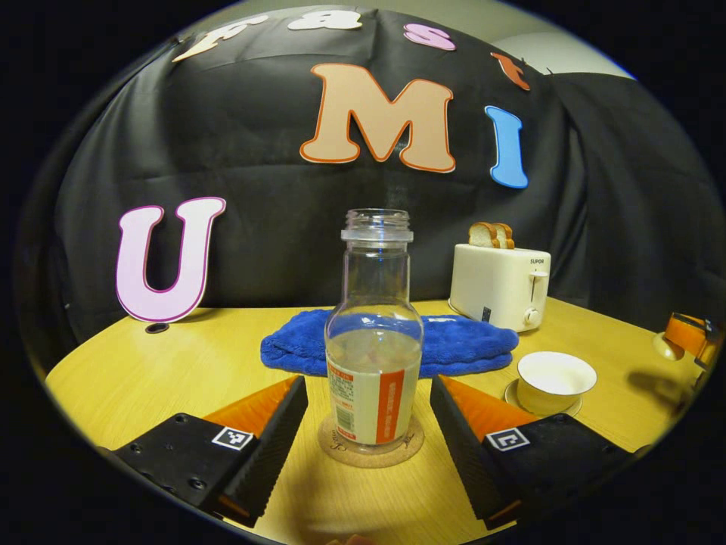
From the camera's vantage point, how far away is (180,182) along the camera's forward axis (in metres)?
0.38

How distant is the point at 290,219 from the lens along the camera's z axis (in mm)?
454

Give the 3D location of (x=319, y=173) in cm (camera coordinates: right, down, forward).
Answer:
(-8.7, -22.3, 43.9)

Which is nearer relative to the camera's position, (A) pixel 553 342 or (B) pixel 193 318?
(A) pixel 553 342

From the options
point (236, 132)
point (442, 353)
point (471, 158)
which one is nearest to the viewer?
point (442, 353)

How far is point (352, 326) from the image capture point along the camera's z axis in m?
0.12

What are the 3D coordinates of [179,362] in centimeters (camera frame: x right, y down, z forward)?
(-25.0, 13.6, 23.5)

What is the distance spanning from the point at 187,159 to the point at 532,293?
2.396 ft

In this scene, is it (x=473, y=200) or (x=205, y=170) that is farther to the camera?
(x=473, y=200)

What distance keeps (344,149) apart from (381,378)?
1.540 feet

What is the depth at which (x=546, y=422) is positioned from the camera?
0.188 feet

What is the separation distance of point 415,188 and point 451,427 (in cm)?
49.8

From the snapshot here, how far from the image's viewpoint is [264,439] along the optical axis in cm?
7.0

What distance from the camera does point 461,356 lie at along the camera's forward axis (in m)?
0.25

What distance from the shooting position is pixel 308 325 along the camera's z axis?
12.48 inches

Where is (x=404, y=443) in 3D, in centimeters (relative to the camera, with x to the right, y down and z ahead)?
(3.0, 14.9, 14.0)

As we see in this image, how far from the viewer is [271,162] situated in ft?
1.35

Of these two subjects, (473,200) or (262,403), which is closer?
(262,403)

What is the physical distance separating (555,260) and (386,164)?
0.61 m

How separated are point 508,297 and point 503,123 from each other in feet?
1.89

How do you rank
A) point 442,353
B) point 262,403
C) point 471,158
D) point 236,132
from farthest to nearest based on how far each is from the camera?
point 471,158
point 236,132
point 442,353
point 262,403

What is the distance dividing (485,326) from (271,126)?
0.57 m

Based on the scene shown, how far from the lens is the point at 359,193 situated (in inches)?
18.33
